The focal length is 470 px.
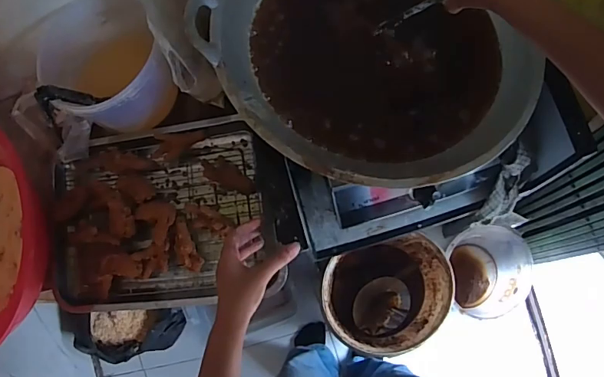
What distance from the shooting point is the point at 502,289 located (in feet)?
4.283

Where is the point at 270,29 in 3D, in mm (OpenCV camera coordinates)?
(-41, -213, 607)

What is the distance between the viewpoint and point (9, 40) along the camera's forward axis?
66.6 cm

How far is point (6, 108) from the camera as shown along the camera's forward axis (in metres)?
0.856

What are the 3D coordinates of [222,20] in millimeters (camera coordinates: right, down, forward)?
(-99, -211, 563)

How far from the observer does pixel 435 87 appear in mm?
584

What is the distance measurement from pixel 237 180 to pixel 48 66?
14.00 inches

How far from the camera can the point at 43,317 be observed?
1192 mm

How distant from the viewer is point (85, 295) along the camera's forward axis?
0.712 meters

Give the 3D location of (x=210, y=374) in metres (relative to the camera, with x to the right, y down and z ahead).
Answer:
(-0.091, 0.197, 0.462)

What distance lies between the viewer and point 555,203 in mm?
1036

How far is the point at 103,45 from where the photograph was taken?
2.420 feet

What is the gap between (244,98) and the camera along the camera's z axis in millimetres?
530

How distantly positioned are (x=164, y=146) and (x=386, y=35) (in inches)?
15.33
